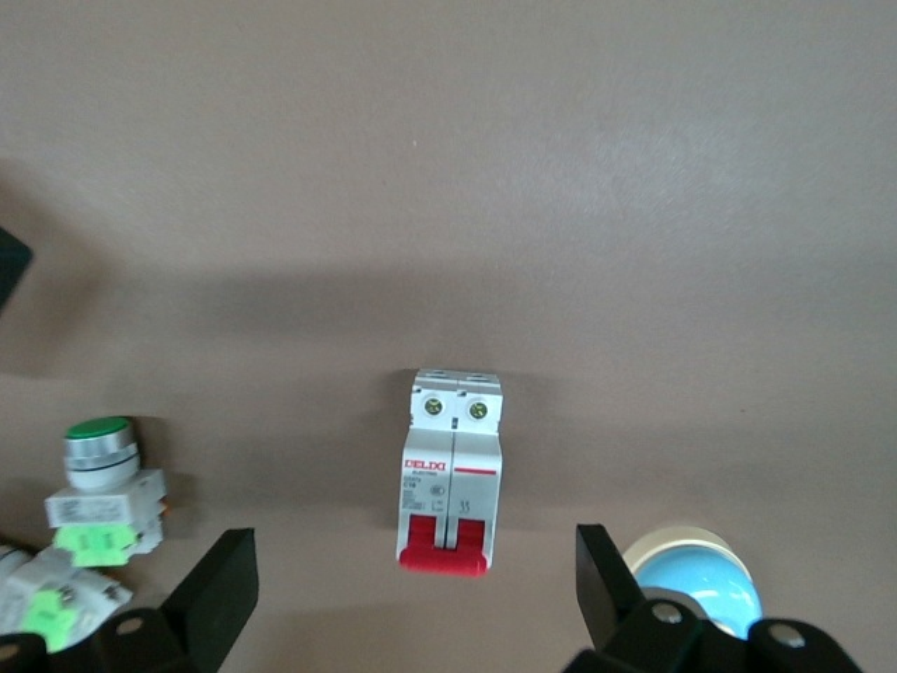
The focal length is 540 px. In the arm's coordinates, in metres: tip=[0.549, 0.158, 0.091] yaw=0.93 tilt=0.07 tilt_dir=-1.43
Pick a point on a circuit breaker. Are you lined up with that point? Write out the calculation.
Circuit breaker: at (452, 470)
Where the gripper would land: (425, 487)
Error right in the picture ~ 0.009 m
Error up in the picture ~ 0.006 m
Picture right, in the arm's axes = (cos(yaw), sin(yaw)) = (cos(0.93), sin(0.93)) = (0.598, 0.802)
Picture up, in the arm's axes = (-sin(yaw), cos(yaw)) = (-0.802, 0.598)
Move = error right * picture right + error up * picture up = 0.009 * (0.598, 0.802) + 0.006 * (-0.802, 0.598) = (0.001, 0.011) m
Goal = tip + move = (0.549, 0.158) + (0.001, 0.011) = (0.550, 0.169) m
Distance to move = sqrt(0.001**2 + 0.011**2) = 0.011 m
Lined up (within 0.02 m)? 0.011 < 0.02, so yes
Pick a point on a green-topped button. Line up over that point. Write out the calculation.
Green-topped button: at (98, 478)
Where the gripper would land: (425, 487)
Error right in the picture ~ -0.151 m
Error up in the picture ~ -0.014 m
Picture right, in the arm's axes = (cos(yaw), sin(yaw)) = (cos(0.93), sin(0.93)) = (0.598, 0.802)
Picture up, in the arm's axes = (-sin(yaw), cos(yaw)) = (-0.802, 0.598)
Move = error right * picture right + error up * picture up = -0.151 * (0.598, 0.802) + (-0.014) * (-0.802, 0.598) = (-0.079, -0.129) m
Goal = tip + move = (0.549, 0.158) + (-0.079, -0.129) = (0.470, 0.029) m
Distance to move = sqrt((-0.079)**2 + (-0.129)**2) = 0.151 m
Lined up before the move (within 0.02 m)? 0.151 >= 0.02, so no
